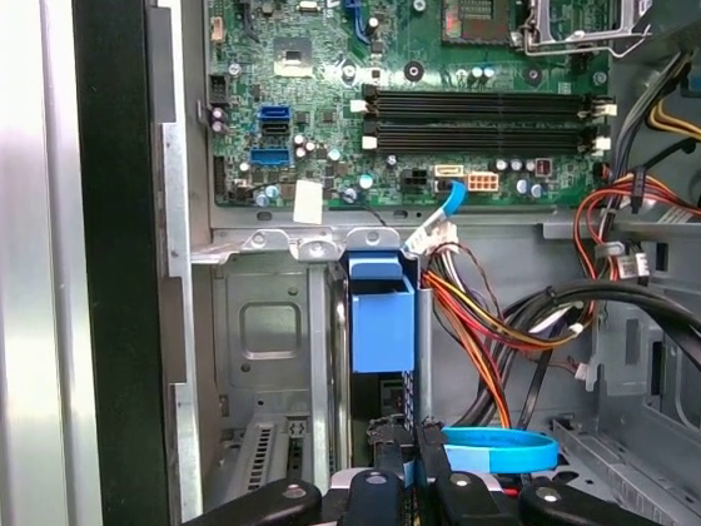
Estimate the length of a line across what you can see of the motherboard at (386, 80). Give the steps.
Actual span ≈ 24.7 cm
Edge pixels: (208, 80), (606, 80)
Span in the image = 606 - 208 = 398 px
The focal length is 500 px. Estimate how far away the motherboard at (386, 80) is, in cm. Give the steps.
Depth = focal length * actual span / span in the image = 500 * 24.7 / 398 = 31.0 cm
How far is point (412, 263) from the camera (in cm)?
17.5
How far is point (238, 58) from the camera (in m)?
0.29
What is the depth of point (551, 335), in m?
0.33
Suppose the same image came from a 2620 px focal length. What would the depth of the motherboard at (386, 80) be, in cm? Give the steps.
Depth = focal length * actual span / span in the image = 2620 * 24.7 / 398 = 162.6 cm
